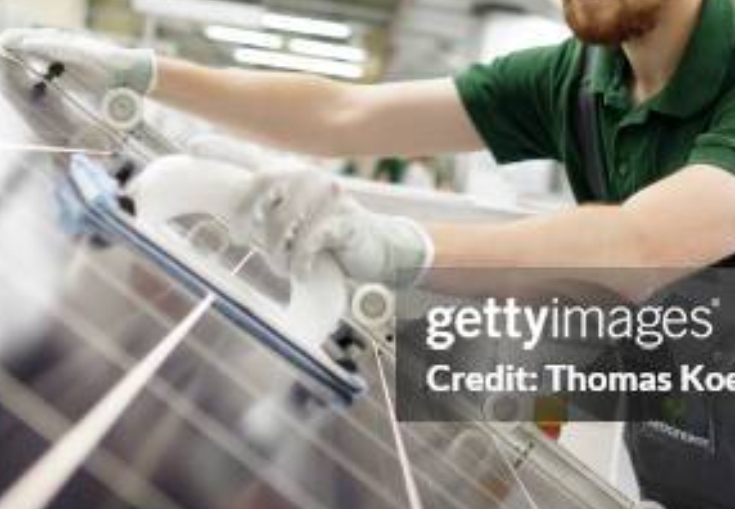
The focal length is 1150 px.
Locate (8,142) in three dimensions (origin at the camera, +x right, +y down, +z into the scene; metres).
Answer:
(-0.36, -0.11, 1.14)

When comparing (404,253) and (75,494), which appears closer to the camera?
(75,494)

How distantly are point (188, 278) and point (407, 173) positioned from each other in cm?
824

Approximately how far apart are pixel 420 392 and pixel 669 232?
1.11 ft

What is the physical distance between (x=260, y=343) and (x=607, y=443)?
5.84 feet

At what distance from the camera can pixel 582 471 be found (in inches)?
54.7

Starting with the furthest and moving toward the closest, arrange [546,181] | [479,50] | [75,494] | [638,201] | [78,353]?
[479,50] > [546,181] > [638,201] > [78,353] > [75,494]

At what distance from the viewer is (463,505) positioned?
1025 mm

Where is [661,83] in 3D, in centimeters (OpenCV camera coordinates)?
(42, -25, 167)

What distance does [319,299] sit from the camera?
994 millimetres

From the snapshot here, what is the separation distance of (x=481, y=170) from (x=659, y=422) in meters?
10.4

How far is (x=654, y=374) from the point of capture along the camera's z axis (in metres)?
1.39

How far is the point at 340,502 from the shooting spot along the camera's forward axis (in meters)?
0.79

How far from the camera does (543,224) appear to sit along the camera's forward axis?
1260 mm

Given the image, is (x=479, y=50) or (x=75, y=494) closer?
(x=75, y=494)

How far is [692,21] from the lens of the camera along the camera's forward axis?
1.62m

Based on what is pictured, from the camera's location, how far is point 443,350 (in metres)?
1.11

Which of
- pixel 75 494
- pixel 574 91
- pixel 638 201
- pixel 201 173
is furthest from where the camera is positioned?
pixel 574 91

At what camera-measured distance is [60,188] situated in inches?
43.1

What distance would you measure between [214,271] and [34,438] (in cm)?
53

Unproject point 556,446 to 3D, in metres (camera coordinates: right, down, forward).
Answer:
(0.22, 0.23, 1.42)

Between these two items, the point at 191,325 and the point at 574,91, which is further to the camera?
the point at 574,91

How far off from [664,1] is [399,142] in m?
0.60
